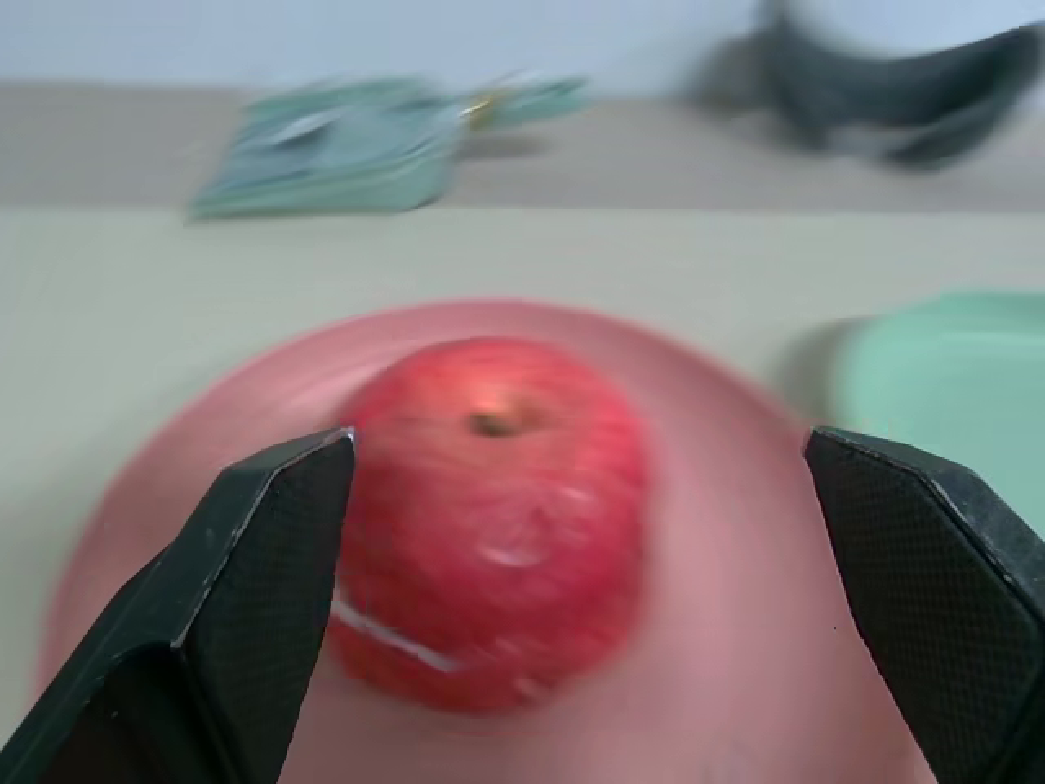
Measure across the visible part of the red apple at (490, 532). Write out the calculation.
Actual size ≈ 7.8 cm
Edges: (482, 711), (500, 337)
Size in the image = sqrt((500 - 482)^2 + (711 - 337)^2) = 374 px
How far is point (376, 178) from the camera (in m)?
0.33
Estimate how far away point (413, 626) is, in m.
0.12
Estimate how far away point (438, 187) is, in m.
0.34
